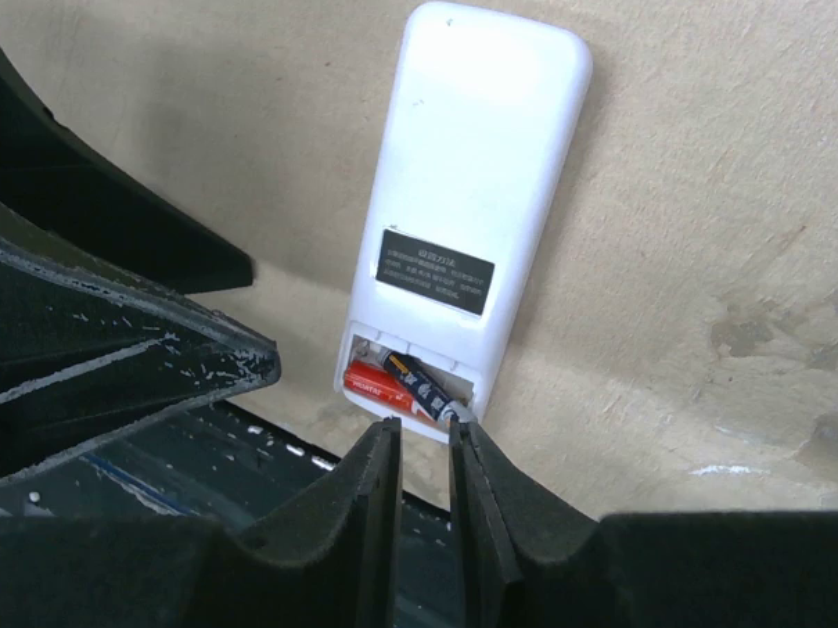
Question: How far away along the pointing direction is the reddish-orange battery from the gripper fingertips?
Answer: Approximately 0.047 metres.

